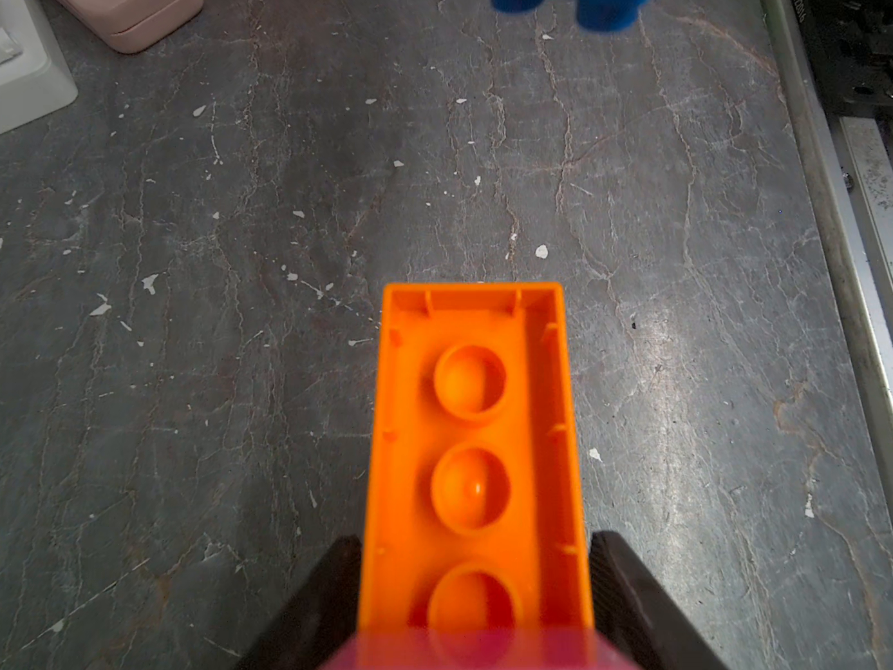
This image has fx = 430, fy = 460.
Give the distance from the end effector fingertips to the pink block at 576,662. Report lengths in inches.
1.8 in.
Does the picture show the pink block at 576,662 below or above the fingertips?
Below.
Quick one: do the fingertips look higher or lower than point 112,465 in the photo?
Lower.
